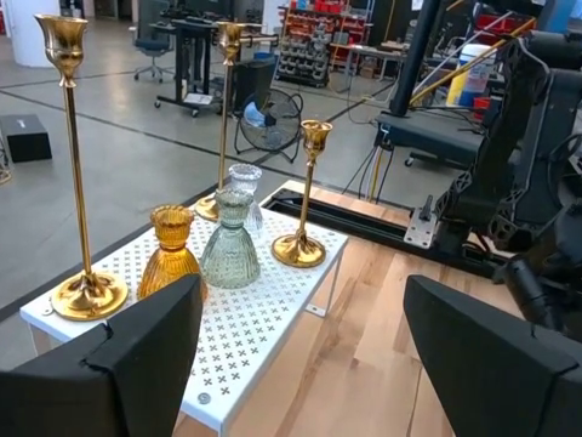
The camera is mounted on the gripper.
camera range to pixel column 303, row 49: 4.78 m
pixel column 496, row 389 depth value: 0.07 m
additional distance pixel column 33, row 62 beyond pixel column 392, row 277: 3.62 m
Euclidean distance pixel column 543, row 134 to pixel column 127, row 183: 2.54 m
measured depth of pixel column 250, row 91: 3.72 m
